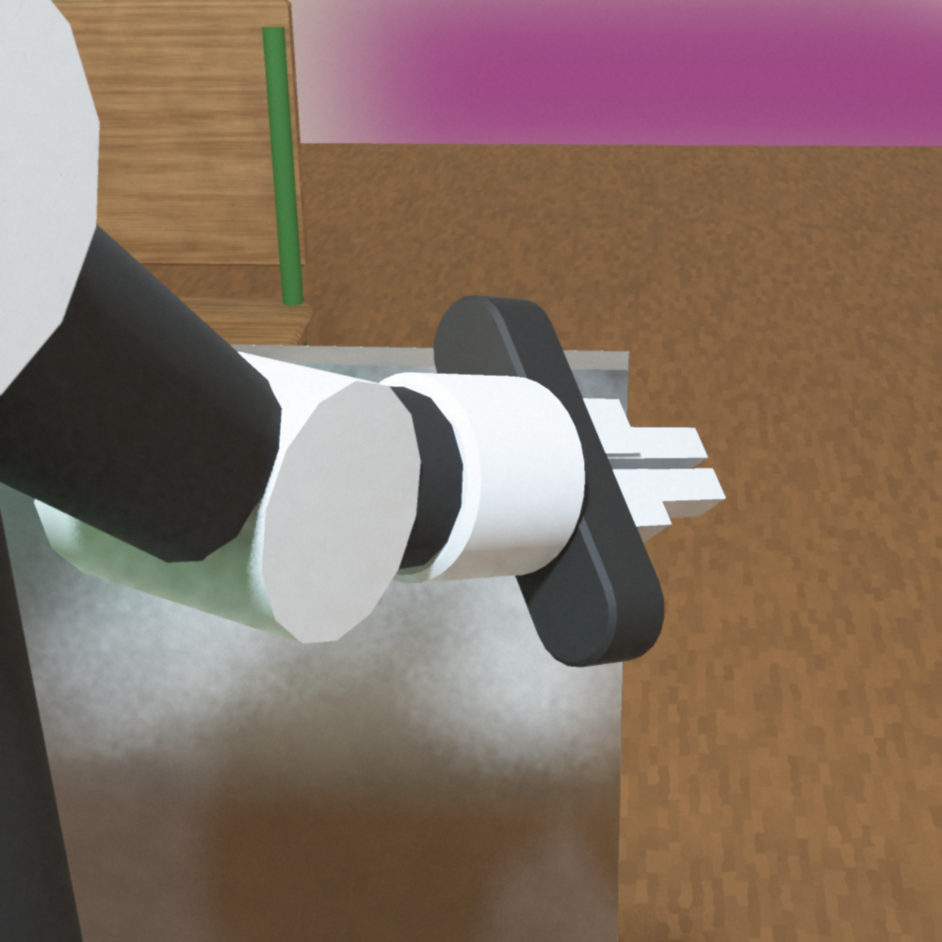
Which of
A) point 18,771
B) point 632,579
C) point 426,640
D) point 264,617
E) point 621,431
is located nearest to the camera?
point 18,771

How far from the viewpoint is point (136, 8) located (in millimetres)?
2095

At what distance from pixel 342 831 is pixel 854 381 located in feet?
8.147

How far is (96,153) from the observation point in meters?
0.293

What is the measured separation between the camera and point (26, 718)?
0.333 metres

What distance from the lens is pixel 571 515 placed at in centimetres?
58.2

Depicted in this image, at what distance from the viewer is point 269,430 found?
1.519 ft

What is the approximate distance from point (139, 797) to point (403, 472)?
34.4cm

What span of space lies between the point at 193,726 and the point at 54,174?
52.5cm

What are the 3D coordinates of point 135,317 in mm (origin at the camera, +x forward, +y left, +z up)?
(371, 74, 34)

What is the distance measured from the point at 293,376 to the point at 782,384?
2.712 metres

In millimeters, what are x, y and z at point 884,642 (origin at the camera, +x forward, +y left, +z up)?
(2312, -564, -235)

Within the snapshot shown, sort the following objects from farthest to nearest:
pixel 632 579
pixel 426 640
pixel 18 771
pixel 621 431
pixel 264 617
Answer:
pixel 426 640 → pixel 621 431 → pixel 632 579 → pixel 264 617 → pixel 18 771

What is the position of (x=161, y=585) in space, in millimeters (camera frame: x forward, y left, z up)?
(505, 92, -34)

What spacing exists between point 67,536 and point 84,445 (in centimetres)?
14.8

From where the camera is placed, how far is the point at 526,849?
0.791m

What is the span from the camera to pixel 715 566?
251.6 cm

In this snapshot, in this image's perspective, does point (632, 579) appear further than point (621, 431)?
No

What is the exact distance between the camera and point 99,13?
2102 millimetres

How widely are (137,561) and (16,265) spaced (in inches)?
9.02

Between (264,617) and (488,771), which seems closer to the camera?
(264,617)

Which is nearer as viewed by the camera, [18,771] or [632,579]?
[18,771]

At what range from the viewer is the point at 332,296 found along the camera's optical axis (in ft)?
11.879
